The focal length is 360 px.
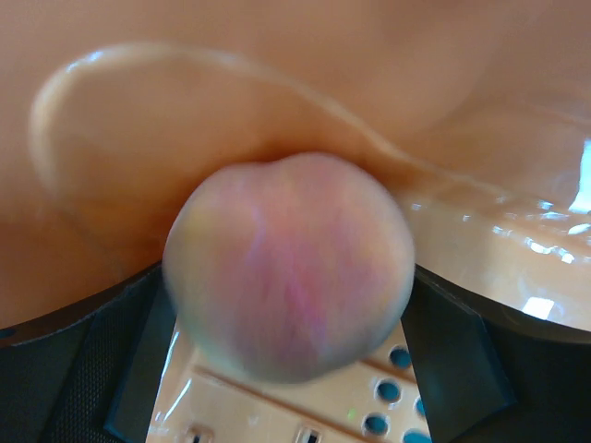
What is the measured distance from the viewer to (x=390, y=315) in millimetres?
110

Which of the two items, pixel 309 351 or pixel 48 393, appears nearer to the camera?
pixel 48 393

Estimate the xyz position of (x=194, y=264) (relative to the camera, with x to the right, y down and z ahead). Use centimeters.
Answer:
(-3.2, 1.3, 11.3)

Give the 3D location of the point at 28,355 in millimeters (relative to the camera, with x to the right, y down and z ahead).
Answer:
(-47, 23, 63)

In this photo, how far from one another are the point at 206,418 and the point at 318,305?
0.098 m

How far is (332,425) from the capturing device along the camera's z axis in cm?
15.8

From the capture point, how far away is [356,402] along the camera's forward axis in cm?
15.6

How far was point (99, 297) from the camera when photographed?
101 millimetres

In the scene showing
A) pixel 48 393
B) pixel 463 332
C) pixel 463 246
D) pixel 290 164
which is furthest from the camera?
pixel 463 246

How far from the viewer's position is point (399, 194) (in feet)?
0.476

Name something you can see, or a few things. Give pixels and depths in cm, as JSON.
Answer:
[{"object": "blurred peach ball", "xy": [291, 278], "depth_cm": 10.8}]

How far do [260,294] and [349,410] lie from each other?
84 mm

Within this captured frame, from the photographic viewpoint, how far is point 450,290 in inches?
4.19

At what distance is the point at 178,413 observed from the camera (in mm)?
165

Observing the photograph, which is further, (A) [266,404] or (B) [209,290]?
(A) [266,404]

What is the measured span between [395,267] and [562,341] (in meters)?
0.052

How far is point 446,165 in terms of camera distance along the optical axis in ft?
0.449

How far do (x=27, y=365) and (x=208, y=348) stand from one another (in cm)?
5.5
